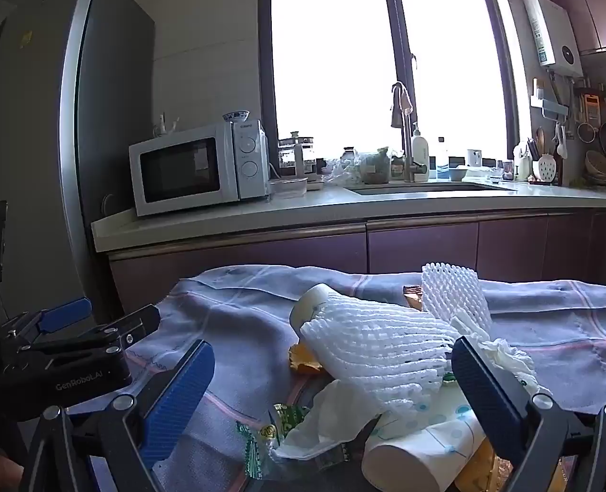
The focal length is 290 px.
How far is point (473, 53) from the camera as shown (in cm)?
119.4

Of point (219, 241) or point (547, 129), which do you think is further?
point (547, 129)

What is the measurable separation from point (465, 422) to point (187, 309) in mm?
364

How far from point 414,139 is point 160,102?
114.0 cm

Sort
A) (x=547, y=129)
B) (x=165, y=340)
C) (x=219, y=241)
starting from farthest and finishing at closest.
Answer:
(x=547, y=129)
(x=219, y=241)
(x=165, y=340)

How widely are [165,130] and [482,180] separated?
4.573 ft

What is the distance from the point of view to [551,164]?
1114mm

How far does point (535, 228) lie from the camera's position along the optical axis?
0.730m

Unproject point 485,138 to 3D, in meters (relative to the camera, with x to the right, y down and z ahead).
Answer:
(1.010, -0.627, 1.333)

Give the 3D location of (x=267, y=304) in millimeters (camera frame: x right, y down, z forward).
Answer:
(-49, 79, 387)

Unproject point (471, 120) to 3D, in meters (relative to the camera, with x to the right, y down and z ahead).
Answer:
(0.901, -0.709, 1.306)

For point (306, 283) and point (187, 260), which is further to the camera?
point (187, 260)

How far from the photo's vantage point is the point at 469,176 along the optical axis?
3.920 feet

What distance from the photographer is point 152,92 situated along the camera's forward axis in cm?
107.1

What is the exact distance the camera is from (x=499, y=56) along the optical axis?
117.8cm

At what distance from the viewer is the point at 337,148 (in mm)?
1310

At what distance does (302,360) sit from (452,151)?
1.288m

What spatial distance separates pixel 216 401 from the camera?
216 millimetres

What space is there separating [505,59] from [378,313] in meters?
1.913

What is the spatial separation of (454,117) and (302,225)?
1188mm

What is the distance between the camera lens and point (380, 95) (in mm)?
1254

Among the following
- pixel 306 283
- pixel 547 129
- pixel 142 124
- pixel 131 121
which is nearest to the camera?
pixel 306 283

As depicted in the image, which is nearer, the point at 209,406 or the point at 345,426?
the point at 345,426
